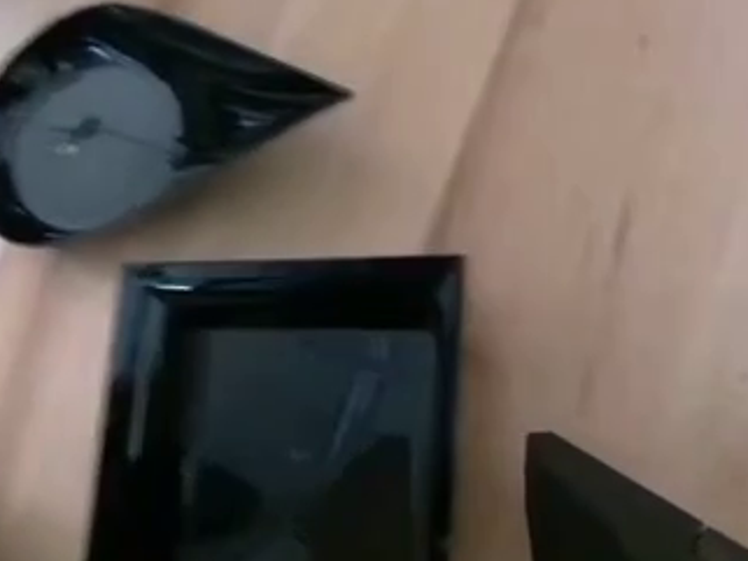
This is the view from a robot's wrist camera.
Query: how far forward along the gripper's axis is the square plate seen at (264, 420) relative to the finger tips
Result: 24 millimetres
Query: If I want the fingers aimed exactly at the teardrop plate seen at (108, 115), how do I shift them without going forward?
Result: Left: 68 millimetres, up: 47 millimetres
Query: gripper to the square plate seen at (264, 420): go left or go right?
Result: Left
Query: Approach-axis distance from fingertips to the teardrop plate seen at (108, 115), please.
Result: 56 millimetres
